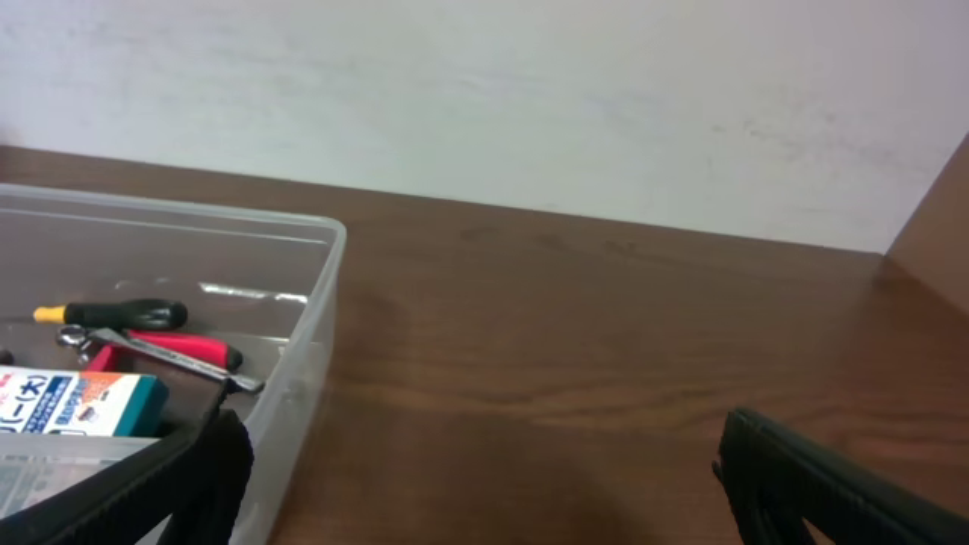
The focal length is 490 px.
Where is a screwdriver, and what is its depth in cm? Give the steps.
Position in the image: (149, 315)
Opposite edges: (34, 314), (186, 314)
Apparent size = 186 - 34 = 152 px
Physical size: about 10.3 cm
Depth = focal length * physical size / apparent size = 490 * 10.3 / 152 = 33.2 cm
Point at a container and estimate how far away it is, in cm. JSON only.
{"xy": [239, 262], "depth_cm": 32.8}
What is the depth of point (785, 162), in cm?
58.3
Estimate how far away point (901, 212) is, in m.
0.614
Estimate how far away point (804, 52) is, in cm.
51.9
